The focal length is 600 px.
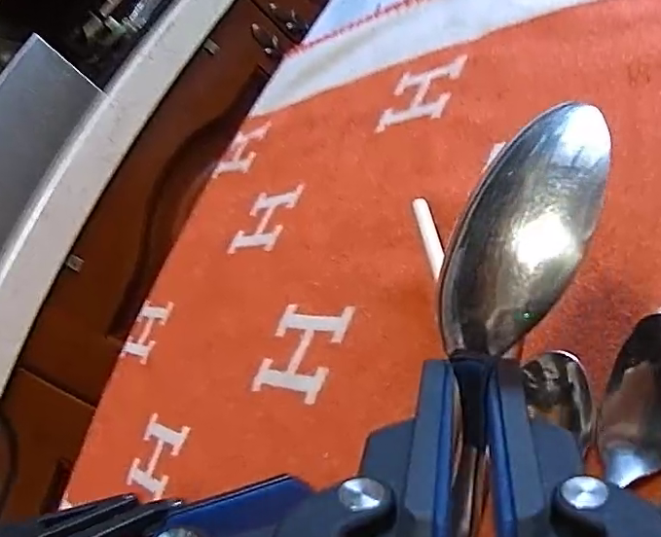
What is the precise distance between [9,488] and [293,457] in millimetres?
321

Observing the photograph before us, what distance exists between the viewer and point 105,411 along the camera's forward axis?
0.379 m

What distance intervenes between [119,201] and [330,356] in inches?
12.25

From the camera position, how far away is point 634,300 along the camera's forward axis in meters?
0.159

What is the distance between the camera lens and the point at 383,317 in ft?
0.770

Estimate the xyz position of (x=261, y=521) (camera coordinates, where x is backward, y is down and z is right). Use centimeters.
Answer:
(-19.5, 8.8, -2.7)

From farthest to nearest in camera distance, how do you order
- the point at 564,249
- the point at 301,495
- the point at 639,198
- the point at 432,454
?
the point at 301,495, the point at 639,198, the point at 564,249, the point at 432,454

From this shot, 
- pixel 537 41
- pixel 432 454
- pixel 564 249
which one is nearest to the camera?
pixel 432 454

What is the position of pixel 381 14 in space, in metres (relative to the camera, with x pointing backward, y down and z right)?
(-0.409, -0.186, 0.032)

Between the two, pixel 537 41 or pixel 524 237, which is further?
pixel 537 41

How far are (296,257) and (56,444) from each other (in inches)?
11.53

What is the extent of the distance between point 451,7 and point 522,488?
0.329 m

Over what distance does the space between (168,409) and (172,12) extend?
1.176ft

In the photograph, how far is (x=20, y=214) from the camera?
46.7cm

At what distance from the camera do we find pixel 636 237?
0.553 feet

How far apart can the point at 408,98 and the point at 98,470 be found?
295 millimetres

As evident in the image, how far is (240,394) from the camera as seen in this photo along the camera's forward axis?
10.87 inches

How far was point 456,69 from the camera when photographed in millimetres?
295

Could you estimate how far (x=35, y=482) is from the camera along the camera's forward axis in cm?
42.3

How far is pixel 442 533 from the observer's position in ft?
0.247

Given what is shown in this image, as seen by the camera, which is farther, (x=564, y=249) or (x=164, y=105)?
(x=164, y=105)

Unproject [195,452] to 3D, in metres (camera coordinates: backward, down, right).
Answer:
(-0.280, 0.090, -0.069)

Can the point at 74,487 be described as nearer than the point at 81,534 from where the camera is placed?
No
